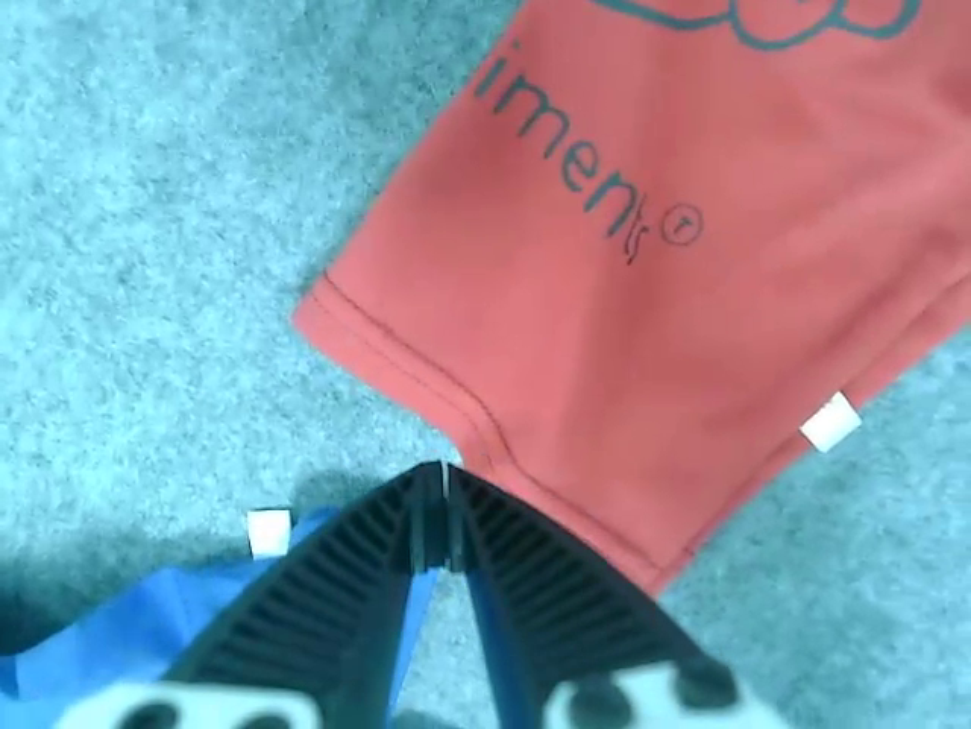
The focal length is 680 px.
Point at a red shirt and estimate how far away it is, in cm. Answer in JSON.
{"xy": [683, 304], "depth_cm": 18.6}
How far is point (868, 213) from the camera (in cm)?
17.7
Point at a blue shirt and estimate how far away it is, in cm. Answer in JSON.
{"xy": [106, 669], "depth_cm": 20.5}
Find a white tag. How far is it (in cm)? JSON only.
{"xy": [269, 529], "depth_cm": 21.4}
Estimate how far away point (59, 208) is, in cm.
18.9
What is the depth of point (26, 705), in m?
0.20
